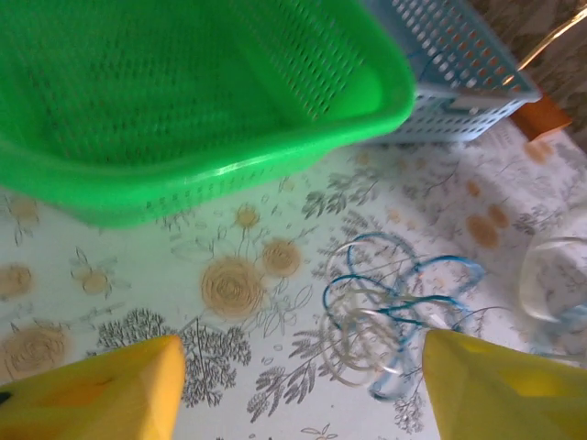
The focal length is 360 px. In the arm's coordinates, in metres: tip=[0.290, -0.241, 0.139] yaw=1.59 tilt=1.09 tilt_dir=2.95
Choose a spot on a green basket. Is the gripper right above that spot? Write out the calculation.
Green basket: pixel (145, 109)
Spot straight below the gripper: (214, 407)
Error right in the picture ≈ -0.079 m
Error up in the picture ≈ 0.195 m
Picture right, in the arm's axes = (cos(yaw), sin(yaw)) = (cos(1.59), sin(1.59)) = (-0.019, 1.000)
Picture up, in the arm's axes = (-sin(yaw), cos(yaw)) = (-1.000, -0.019)
Move = error right × picture right + error up × picture up = -0.079 × (-0.019, 1.000) + 0.195 × (-1.000, -0.019) = (-0.193, -0.083) m
New position = tip + move = (0.290, -0.241) + (-0.193, -0.083) = (0.097, -0.324) m
Distance to move = √((-0.193)² + (-0.083)²) = 0.210 m
Lined up (within 0.02 m)? 0.210 ≥ 0.02, so no
